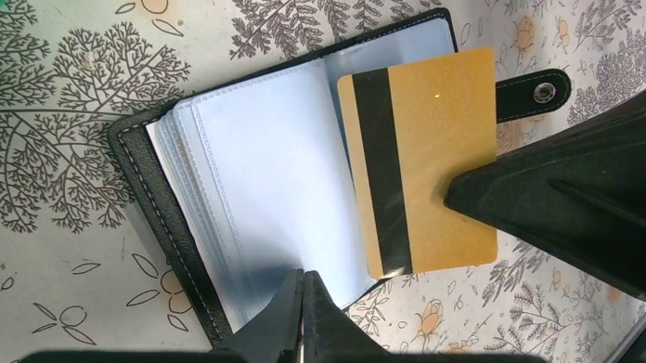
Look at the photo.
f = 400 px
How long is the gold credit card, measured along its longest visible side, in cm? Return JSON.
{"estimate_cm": 8.2}

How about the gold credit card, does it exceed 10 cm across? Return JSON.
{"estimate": false}

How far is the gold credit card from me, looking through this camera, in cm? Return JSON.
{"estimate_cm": 14.8}

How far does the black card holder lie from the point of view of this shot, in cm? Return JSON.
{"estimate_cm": 13.7}

